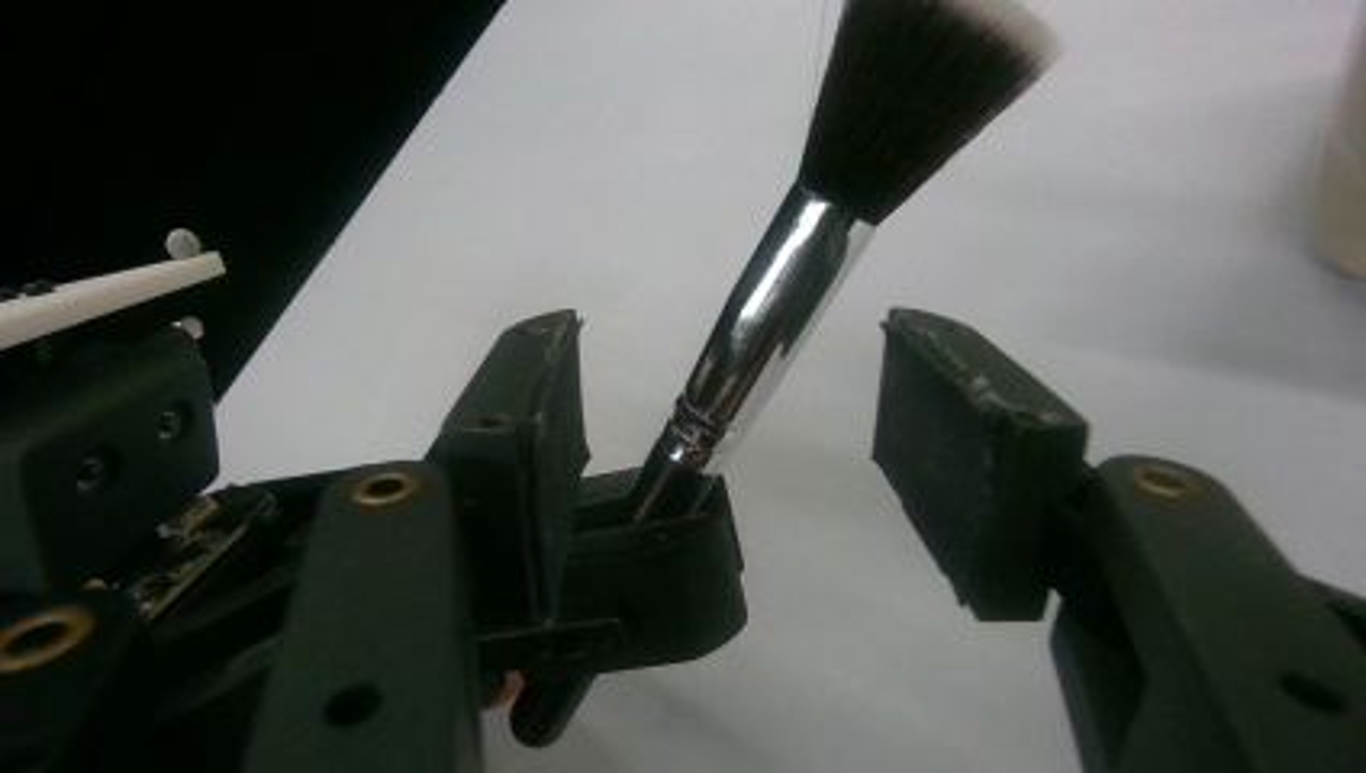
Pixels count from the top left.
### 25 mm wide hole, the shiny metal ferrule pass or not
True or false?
True.

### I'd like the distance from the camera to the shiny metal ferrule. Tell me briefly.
The shiny metal ferrule sits 97 mm from the camera.

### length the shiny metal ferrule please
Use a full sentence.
The actual length of the shiny metal ferrule is close to 57 mm.

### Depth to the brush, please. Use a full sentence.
The camera's distance to the brush comes out to 80 mm.

